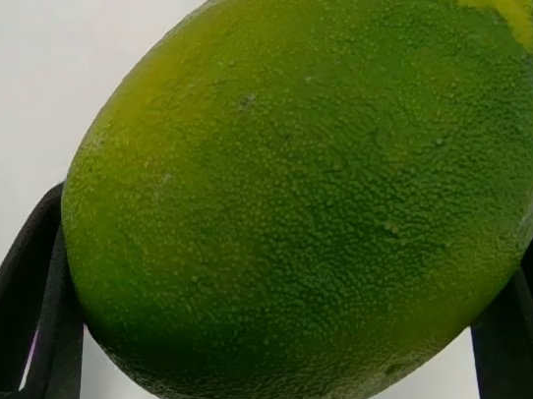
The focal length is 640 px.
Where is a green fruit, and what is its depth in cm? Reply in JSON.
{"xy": [320, 157], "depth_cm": 7.5}
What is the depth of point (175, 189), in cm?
8.1
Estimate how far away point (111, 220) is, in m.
0.087
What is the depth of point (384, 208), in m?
0.075
